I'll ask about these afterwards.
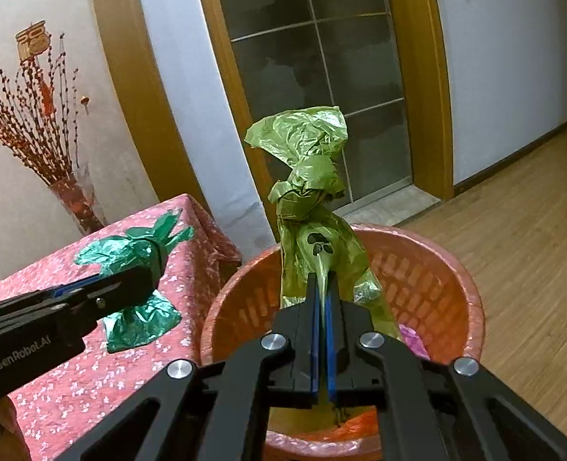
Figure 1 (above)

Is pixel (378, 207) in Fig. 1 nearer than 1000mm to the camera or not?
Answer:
no
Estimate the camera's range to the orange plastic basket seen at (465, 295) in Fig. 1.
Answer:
242mm
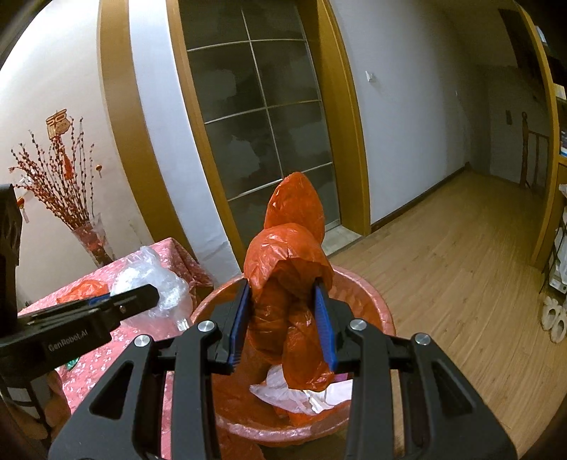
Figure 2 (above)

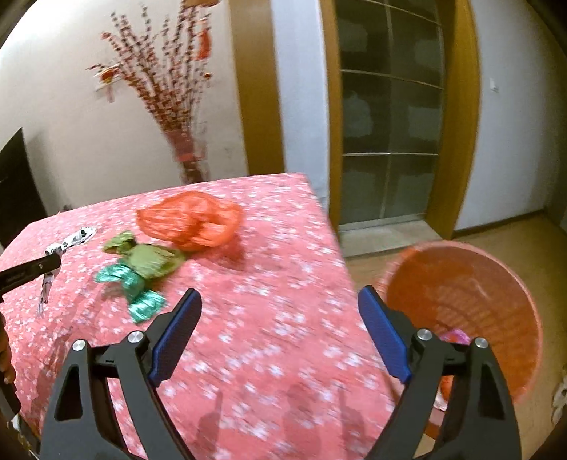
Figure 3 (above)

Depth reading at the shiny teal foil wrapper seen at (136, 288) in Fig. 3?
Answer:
210mm
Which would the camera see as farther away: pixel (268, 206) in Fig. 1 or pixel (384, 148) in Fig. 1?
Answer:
pixel (384, 148) in Fig. 1
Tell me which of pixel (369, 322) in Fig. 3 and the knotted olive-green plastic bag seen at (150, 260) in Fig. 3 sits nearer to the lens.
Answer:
pixel (369, 322) in Fig. 3
